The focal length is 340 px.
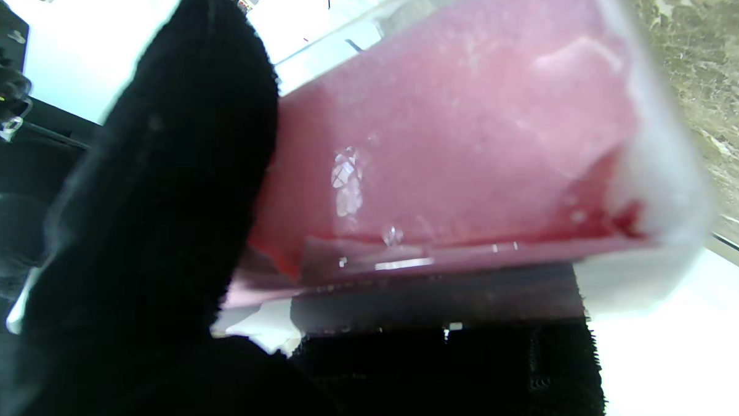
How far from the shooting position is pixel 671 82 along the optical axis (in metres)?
0.21

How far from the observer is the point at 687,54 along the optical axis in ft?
0.59

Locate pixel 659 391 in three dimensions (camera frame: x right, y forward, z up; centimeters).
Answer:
(36.4, 40.1, -22.9)

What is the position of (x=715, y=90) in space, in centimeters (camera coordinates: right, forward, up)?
(20.0, 18.7, 6.8)

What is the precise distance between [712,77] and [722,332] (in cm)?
38.0

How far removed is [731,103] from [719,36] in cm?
5.6

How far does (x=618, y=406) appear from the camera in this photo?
1.388ft

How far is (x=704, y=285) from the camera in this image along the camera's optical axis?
409 millimetres

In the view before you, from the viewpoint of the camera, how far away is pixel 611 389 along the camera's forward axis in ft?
1.43

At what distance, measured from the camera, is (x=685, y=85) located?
0.662 feet

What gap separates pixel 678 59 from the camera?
0.19 meters

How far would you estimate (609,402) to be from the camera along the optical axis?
1.411ft

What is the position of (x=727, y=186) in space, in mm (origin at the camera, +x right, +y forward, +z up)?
(297, 267, 18)

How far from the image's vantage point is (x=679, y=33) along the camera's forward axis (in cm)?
17.2
